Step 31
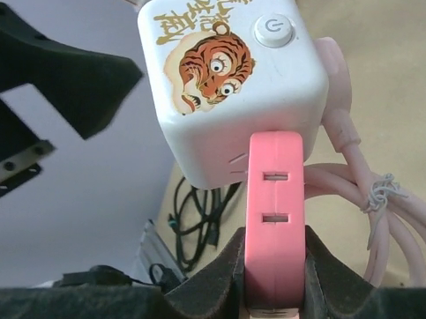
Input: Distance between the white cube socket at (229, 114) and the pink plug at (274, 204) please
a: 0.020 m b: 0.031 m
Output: b
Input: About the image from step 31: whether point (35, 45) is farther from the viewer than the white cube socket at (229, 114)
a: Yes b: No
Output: a
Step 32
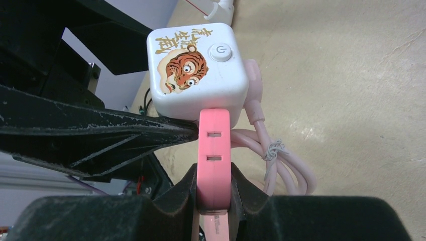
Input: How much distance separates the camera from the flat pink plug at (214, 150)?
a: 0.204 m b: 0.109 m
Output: b
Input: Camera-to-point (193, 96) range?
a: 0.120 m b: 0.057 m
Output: a
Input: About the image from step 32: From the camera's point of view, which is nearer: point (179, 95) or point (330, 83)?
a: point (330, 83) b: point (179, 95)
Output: b
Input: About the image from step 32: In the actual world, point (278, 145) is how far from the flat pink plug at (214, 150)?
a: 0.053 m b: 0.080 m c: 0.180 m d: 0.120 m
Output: a
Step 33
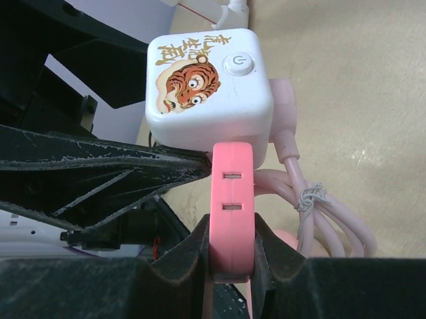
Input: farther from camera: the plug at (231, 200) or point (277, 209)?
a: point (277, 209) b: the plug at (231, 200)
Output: a
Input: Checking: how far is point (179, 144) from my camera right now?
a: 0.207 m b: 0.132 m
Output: b
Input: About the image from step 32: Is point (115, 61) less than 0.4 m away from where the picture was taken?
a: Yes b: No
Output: a
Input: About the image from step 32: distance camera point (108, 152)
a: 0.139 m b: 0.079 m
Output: a
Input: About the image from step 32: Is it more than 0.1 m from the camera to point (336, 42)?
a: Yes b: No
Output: a
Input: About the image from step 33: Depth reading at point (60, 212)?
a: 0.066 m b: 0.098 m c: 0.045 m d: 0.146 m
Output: d
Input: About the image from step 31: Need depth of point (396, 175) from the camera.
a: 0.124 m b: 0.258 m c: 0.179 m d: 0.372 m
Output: b
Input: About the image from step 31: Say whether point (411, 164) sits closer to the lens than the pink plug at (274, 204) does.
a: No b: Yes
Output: a
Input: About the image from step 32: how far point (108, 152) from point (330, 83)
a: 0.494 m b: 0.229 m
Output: b
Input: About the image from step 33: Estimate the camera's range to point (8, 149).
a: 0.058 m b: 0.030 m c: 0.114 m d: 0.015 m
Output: c
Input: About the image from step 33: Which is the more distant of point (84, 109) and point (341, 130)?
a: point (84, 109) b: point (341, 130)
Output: b
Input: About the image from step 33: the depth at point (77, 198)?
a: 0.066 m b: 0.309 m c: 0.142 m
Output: c
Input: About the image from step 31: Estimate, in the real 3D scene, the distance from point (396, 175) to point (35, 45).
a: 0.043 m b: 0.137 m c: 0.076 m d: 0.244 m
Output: d
